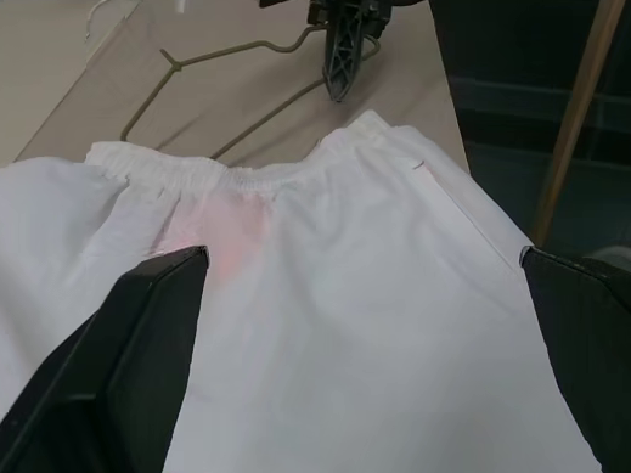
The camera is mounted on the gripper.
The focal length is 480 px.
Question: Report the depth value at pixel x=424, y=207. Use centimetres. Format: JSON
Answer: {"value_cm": 30.9}

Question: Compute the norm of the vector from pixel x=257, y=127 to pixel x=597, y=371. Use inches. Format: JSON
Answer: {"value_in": 15.0}

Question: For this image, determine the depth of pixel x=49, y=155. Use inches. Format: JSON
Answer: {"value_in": 17.0}

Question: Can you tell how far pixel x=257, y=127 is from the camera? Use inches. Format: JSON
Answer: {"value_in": 16.8}

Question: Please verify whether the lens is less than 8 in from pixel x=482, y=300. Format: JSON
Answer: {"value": false}

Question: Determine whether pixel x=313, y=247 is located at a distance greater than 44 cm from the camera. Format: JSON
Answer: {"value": false}

